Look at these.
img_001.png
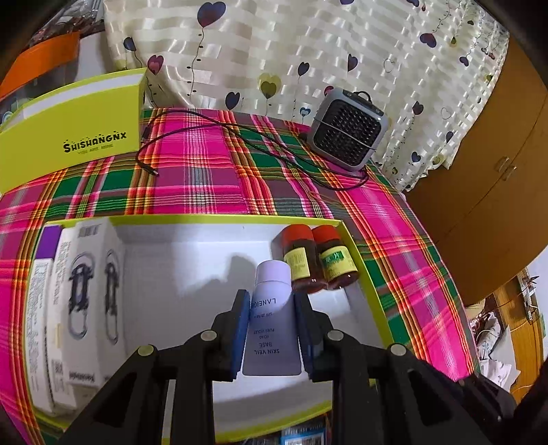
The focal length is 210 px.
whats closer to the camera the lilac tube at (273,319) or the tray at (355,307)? the lilac tube
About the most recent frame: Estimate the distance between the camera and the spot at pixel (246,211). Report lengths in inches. approximately 8.6 in
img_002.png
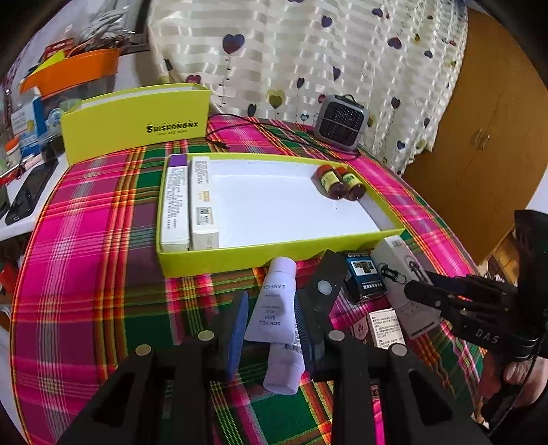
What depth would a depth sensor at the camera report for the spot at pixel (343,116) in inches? approximately 16.7 in
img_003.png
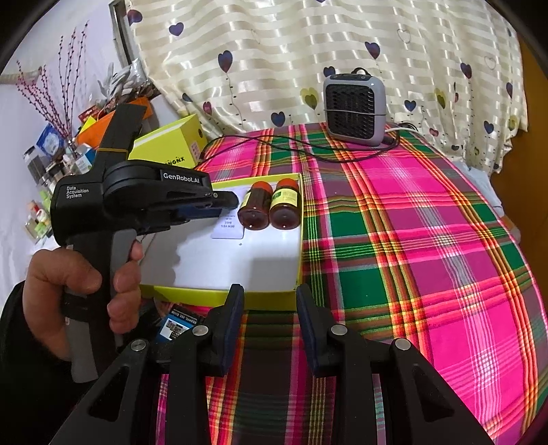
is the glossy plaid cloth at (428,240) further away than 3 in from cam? yep
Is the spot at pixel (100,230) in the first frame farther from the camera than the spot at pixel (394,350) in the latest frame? yep
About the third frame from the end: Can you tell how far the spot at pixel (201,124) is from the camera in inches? approximately 12.0 in
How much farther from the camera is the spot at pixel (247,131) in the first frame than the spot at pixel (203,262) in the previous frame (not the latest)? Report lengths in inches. 7.0 in
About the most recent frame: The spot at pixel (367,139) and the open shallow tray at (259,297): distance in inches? approximately 12.8 in
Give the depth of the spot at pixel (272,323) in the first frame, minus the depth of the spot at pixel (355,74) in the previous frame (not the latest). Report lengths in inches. -19.4 in
